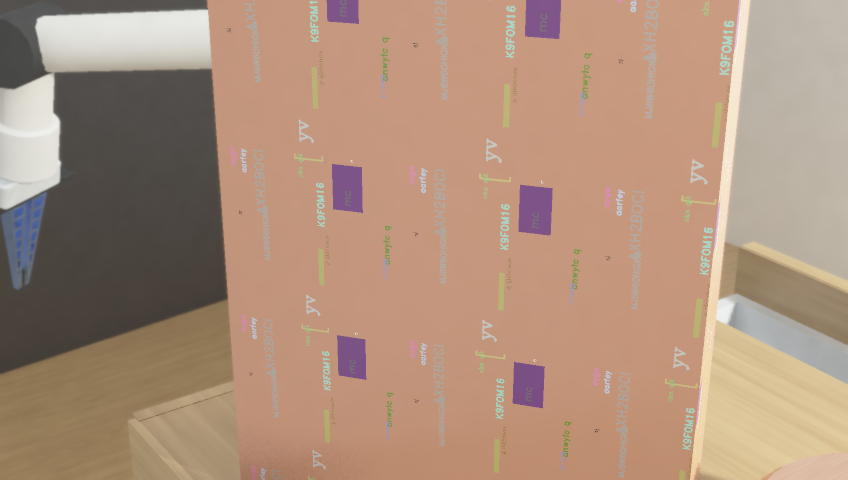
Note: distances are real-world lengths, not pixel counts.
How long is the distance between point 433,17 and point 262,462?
0.606ft

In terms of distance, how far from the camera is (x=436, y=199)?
1.294 feet

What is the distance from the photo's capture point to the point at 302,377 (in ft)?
1.44

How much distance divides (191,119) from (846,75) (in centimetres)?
194.9

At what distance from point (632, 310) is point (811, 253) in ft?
12.31

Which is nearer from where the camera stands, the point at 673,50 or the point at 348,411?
the point at 673,50

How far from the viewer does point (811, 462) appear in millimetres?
419

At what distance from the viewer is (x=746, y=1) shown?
382mm

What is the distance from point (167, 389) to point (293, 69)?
3.01m

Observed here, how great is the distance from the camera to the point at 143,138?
3433mm

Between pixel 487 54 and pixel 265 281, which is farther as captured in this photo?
pixel 265 281

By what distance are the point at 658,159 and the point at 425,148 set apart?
73 mm

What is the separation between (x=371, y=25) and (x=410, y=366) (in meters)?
0.12

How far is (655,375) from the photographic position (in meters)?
0.40

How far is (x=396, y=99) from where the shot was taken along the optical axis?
0.39m

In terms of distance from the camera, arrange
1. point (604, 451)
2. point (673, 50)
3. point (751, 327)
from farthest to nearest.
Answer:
point (751, 327) → point (604, 451) → point (673, 50)

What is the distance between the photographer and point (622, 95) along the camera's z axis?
0.36 metres

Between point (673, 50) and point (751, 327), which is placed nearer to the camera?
point (673, 50)

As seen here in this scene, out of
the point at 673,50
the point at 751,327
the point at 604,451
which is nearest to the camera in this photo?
the point at 673,50

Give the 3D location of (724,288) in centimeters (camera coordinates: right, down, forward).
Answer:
(94.7, 15.3, 387.1)

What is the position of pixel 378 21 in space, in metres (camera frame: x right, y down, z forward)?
(-0.014, -0.067, 0.377)

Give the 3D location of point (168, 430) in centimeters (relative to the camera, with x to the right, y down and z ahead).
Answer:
(-10.5, 7.8, 50.2)

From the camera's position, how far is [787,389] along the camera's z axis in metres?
0.53
